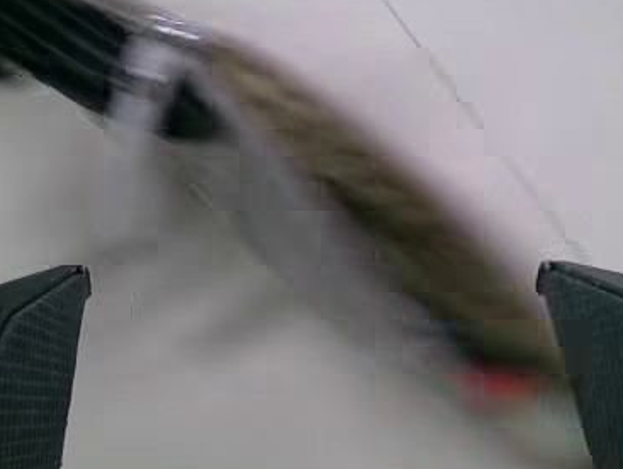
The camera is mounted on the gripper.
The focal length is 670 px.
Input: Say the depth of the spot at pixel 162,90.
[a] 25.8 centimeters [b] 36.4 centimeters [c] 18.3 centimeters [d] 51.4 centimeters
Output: c
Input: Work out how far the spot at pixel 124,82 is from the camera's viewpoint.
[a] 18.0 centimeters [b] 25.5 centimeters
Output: a
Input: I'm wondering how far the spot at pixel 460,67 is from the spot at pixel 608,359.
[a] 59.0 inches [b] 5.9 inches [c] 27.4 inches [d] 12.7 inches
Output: d
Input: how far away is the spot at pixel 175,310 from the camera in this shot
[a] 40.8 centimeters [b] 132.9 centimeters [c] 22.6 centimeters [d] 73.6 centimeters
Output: c
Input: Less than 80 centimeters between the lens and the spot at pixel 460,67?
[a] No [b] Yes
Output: b
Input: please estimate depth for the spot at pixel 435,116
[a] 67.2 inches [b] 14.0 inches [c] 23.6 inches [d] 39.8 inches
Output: b
